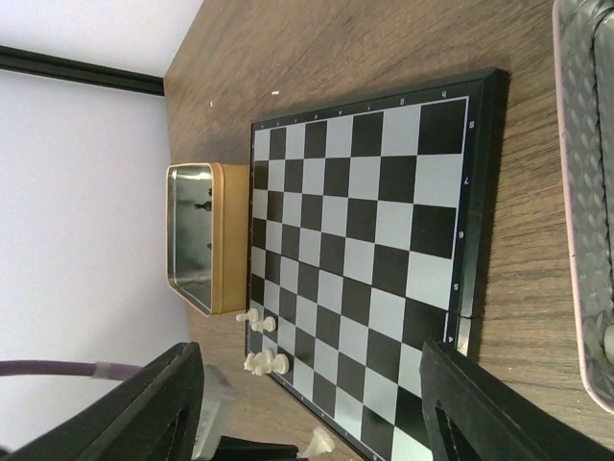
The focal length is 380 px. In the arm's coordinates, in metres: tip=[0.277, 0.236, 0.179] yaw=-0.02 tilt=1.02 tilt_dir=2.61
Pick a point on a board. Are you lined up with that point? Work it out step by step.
Board: at (374, 187)
Where the gripper would land if lowered vertically: (574, 297)
Offset right in the picture ≈ -0.121 m
Offset up in the picture ≈ 0.065 m
Picture right, in the arm's axes = (cos(yaw), sin(yaw)) = (cos(-0.02), sin(-0.02)) = (1.000, -0.020)
Picture up, in the arm's axes = (-sin(yaw), cos(yaw)) = (0.020, 1.000)
Move = offset right * picture right + offset up * picture up = -0.121 * (1.000, -0.020) + 0.065 * (0.020, 1.000) = (-0.120, 0.067) m
Goal = tip + move = (0.277, 0.236) + (-0.120, 0.067) = (0.157, 0.303) m
Length of the move = sqrt((-0.120)^2 + 0.067^2) = 0.137 m
Lined up (within 0.02 m)? 0.137 >= 0.02, so no
